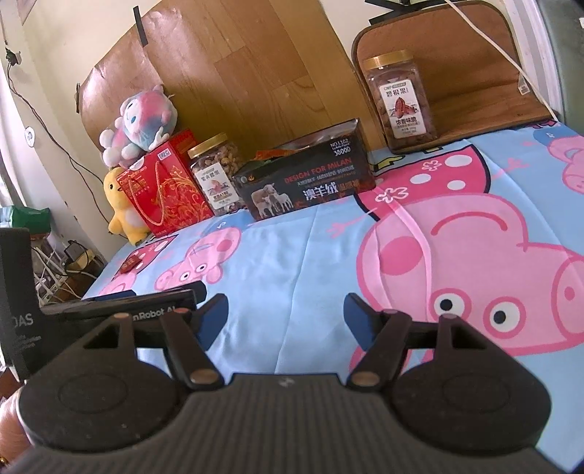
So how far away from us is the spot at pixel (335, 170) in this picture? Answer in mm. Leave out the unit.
354

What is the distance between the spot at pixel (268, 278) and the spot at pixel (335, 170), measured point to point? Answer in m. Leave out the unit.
0.170

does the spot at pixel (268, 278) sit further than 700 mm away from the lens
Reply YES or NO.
NO

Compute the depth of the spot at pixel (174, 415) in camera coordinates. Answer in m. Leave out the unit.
0.043

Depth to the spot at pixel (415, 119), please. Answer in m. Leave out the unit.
0.385

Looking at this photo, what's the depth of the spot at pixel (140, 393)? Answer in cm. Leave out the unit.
4.5

